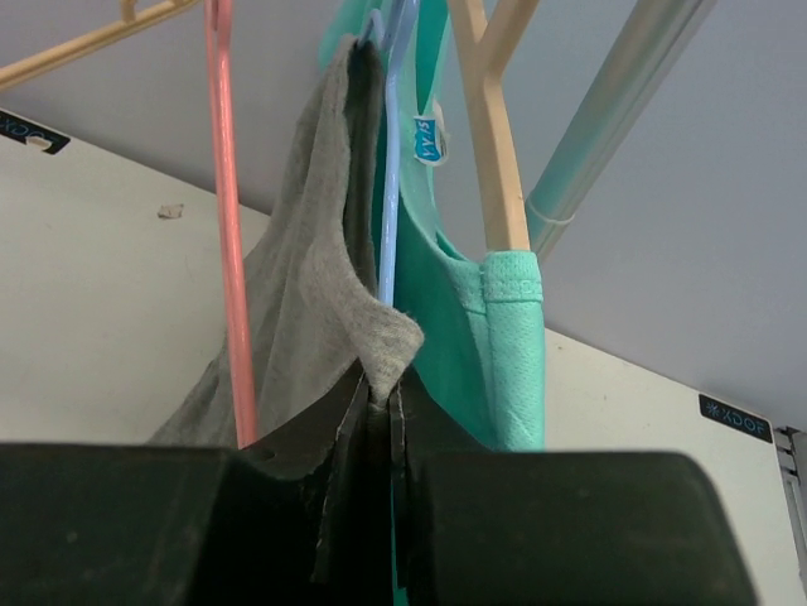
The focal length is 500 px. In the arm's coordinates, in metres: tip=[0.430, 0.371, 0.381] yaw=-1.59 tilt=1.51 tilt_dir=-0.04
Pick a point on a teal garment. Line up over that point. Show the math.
Teal garment: at (477, 312)
Spot straight below the gripper: (382, 365)
Error right in the picture ≈ 0.023 m
Error up in the picture ≈ 0.008 m
Picture right, in the arm's axes = (cos(yaw), sin(yaw)) = (cos(-1.59), sin(-1.59)) = (-0.019, -1.000)
Picture up, in the arm's axes = (-sin(yaw), cos(yaw)) = (1.000, -0.019)
Move = error right × picture right + error up × picture up = 0.023 × (-0.019, -1.000) + 0.008 × (1.000, -0.019) = (0.008, -0.023) m
Target = tip + move = (0.430, 0.371) + (0.008, -0.023) = (0.438, 0.348) m
Distance to move = √(0.008² + (-0.023)²) = 0.024 m
Lined up before the move (within 0.02 m)? 0.024 ≥ 0.02, so no
